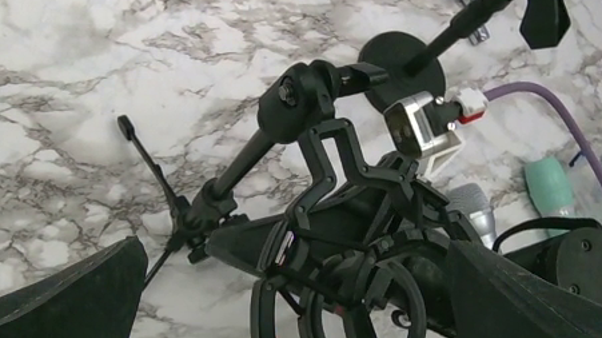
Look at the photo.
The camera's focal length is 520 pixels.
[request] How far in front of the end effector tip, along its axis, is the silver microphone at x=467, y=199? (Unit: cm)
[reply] 25.4 cm
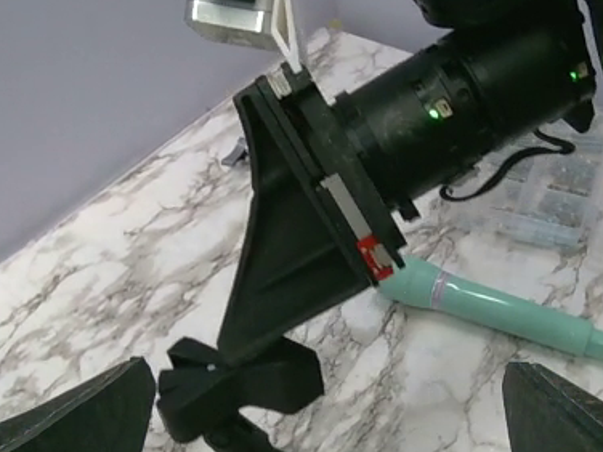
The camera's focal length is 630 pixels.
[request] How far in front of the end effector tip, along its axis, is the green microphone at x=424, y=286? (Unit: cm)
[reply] 29.5 cm
